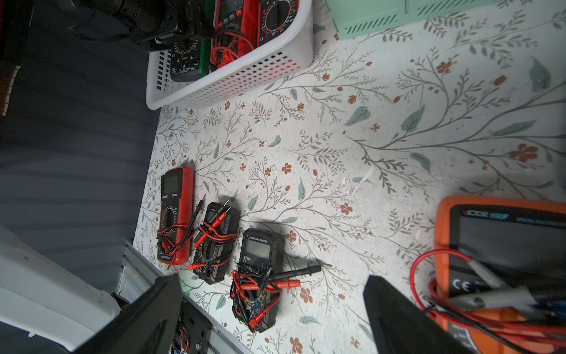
Could you tell me the side and height adjustment to line the gripper up with the basket near [286, 55]? (in metres)
=> right by 0.013m, then up by 0.101m
How far is the basket near [286, 55] in front of your fingers, counting only the direction they point? (in metres)
=> about 0.248m
